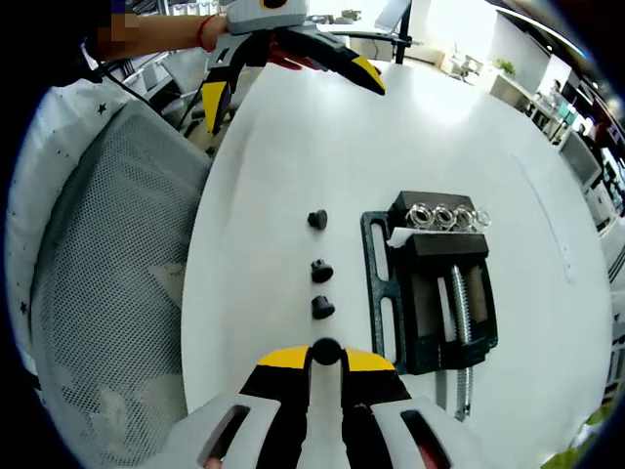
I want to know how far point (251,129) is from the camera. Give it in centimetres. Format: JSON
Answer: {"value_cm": 26.6}
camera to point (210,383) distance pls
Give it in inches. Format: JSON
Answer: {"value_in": 5.4}
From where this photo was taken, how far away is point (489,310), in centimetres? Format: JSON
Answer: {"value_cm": 15.3}
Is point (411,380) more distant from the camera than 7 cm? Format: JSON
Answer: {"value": true}
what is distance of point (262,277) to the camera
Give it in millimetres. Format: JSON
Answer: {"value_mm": 178}
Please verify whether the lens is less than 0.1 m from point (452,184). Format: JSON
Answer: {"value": false}
